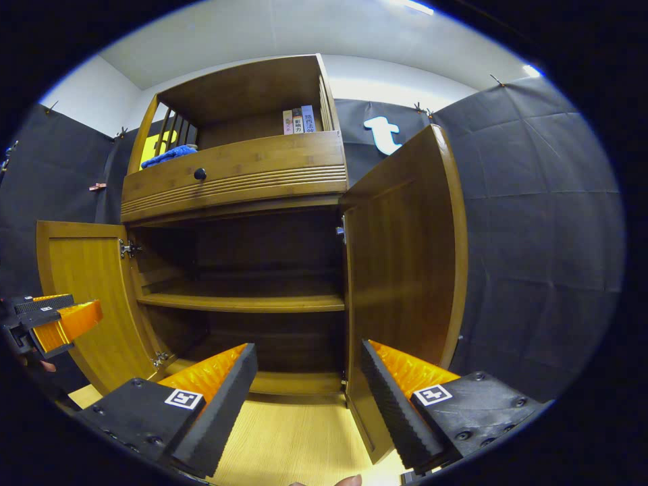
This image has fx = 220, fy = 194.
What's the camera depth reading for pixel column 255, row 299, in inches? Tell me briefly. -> Its depth is about 18.3 inches.
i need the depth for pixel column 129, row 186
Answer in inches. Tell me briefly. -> Somewhere near 14.7 inches.
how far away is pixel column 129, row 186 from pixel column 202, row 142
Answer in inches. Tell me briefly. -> About 20.7 inches, straight-line.
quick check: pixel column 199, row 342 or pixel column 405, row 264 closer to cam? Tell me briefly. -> Pixel column 405, row 264 sits closer.
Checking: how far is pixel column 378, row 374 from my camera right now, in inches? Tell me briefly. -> The camera is 3.9 inches from pixel column 378, row 374.
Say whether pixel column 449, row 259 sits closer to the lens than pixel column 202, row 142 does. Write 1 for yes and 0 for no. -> 1
